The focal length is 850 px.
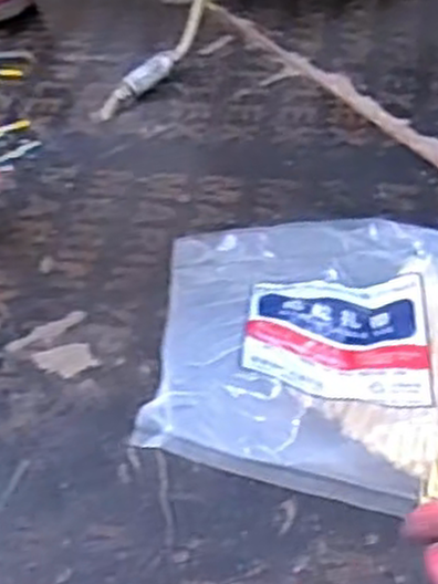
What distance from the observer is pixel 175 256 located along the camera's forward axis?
2.082 ft

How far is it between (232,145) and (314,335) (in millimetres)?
261

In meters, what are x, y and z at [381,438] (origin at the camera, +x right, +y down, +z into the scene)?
(0.095, 0.086, 0.488)

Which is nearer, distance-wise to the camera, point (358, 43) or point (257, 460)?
point (257, 460)

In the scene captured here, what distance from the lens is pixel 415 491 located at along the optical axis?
461 mm

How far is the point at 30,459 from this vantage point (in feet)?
1.696

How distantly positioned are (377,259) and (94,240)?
0.215 meters

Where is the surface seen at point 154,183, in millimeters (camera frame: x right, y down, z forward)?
(-51, -87, 707)

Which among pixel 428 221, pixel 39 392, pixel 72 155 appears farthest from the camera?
pixel 72 155

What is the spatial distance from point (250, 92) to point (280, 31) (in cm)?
9.8

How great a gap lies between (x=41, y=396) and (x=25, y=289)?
4.15 inches

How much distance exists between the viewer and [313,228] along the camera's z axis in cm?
63.6

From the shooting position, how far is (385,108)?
74.6 cm

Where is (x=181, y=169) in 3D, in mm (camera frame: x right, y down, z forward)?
(-29, -99, 716)

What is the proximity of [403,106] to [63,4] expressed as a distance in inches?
16.70

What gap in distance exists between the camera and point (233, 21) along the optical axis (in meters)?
0.866

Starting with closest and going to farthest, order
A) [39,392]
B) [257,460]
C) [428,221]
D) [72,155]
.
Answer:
1. [257,460]
2. [39,392]
3. [428,221]
4. [72,155]

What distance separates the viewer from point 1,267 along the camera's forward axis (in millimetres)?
652

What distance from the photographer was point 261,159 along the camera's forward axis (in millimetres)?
715

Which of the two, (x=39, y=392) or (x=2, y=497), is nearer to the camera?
(x=2, y=497)

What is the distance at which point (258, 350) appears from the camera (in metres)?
0.502

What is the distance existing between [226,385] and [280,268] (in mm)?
156

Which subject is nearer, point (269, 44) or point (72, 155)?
point (72, 155)
